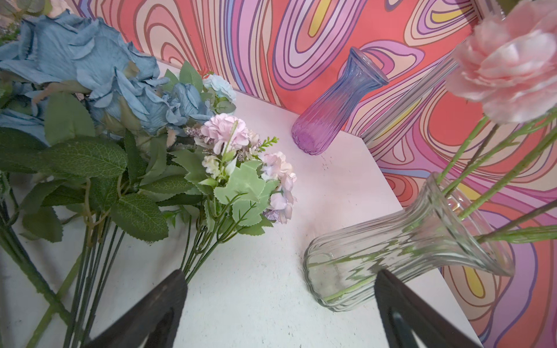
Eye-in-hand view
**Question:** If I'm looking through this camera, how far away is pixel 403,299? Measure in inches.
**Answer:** 2.9 in.

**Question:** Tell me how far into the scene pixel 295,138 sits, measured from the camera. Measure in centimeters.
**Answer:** 49.1 cm.

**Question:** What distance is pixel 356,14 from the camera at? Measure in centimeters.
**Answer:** 46.7 cm.

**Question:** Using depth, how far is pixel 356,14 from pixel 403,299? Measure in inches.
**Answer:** 22.7 in.

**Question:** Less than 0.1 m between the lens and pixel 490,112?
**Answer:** No.

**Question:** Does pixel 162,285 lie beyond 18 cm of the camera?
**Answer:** No.

